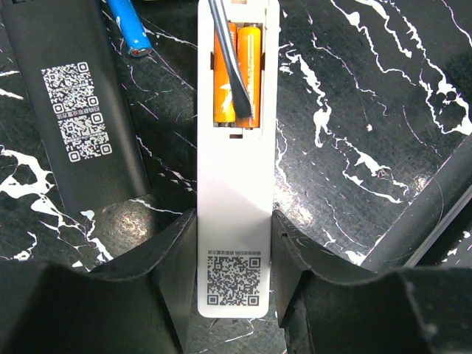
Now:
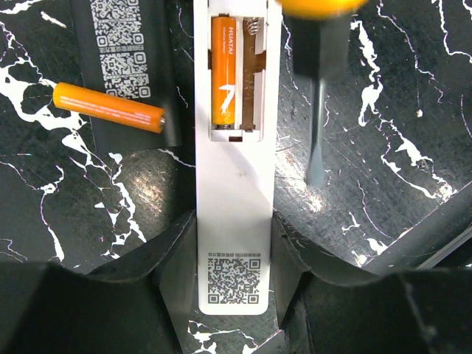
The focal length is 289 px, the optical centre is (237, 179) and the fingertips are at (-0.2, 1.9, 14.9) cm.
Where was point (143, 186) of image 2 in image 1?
[119, 238]
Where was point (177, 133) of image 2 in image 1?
[145, 183]
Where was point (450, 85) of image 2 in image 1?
[390, 99]
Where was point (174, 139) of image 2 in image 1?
[143, 188]
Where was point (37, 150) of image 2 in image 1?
[6, 220]
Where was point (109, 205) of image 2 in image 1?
[87, 262]
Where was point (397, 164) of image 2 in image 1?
[358, 176]
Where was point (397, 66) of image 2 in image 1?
[340, 89]
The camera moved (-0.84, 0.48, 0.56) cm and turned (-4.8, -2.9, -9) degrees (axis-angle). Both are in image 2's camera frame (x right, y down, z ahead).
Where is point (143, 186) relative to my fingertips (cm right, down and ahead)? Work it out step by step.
Same point in image 1: (119, 238)
Lens distortion: small
Without the rotation = (119, 238) rotated by (4.8, 2.9, 9) degrees = (131, 195)
Shift in x = 131 - 143 = -12 px
Pixels from centre = 131 - 237 = -106 px
Depth = (focal length · move right - pixels from centre · move ahead) / shift = (289 · (-0.84) - (-106) · 0.56) / (-12) = (-242.76 - (-59.36)) / (-12) = -183.4 / (-12) = 15.3 cm
Right of the camera = (x - centre x) · depth / focal length = (143 - 237) · 15.3 / 289 = -5.0 cm
Down from the camera = (y - centre y) · depth / focal length = (186 - 179) · 15.3 / 289 = 0.4 cm
From the fingertips = (right, down, depth) - fingertips = (-5.0, 0.4, 15.3) - (-0.2, 1.9, 14.9) = (-4.8, -1.5, 0.4) cm
Between the fingers? maybe
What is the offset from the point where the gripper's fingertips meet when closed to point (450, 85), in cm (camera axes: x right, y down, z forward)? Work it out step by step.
Same point in image 1: (390, 99)
Lens distortion: small
Without the rotation = (390, 99) rotated by (4.8, 2.9, 9) degrees = (427, 97)
Shift in x = 427 - 450 = -23 px
Pixels from centre = 427 - 237 = 190 px
Depth = (focal length · move right - pixels from centre · move ahead) / shift = (289 · (-0.84) - 190 · 0.56) / (-23) = (-242.76 - 106.4) / (-23) = -349.16 / (-23) = 15.2 cm
Right of the camera ≈ 11.4 cm
Down from the camera ≈ -5.0 cm
From the fingertips = (right, down, depth) - fingertips = (11.4, -5.0, 15.2) - (-0.2, 1.9, 14.9) = (11.6, -6.9, 0.3) cm
Between the fingers? no
